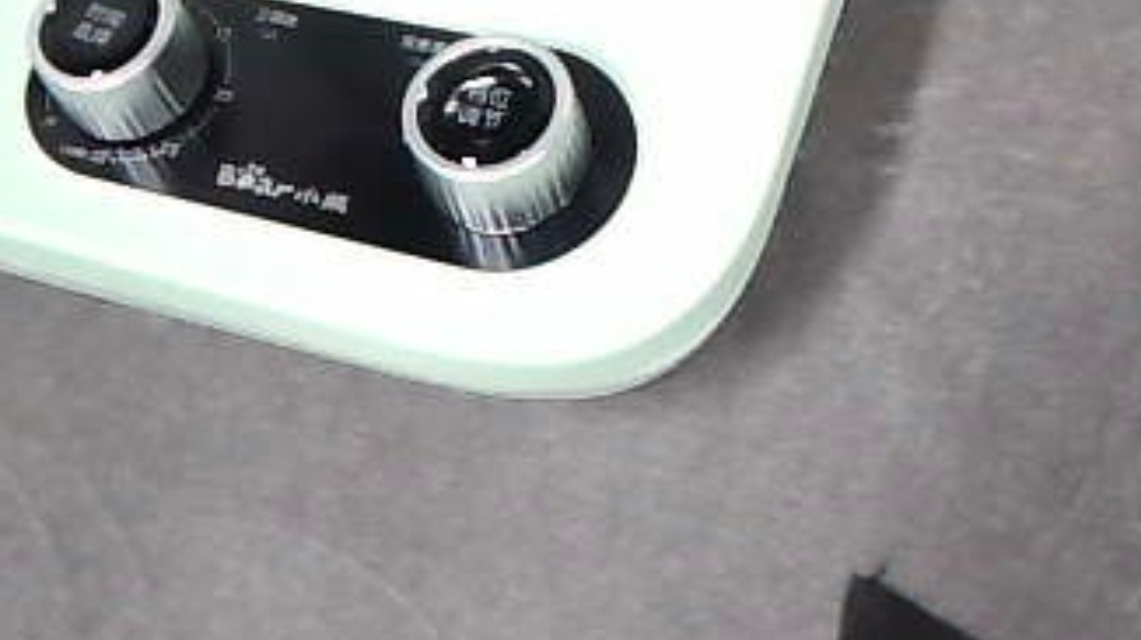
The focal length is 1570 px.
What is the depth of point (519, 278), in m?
0.300
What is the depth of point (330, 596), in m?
0.338
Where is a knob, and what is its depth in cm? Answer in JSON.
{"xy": [120, 47], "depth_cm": 32.5}
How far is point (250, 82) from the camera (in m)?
0.336
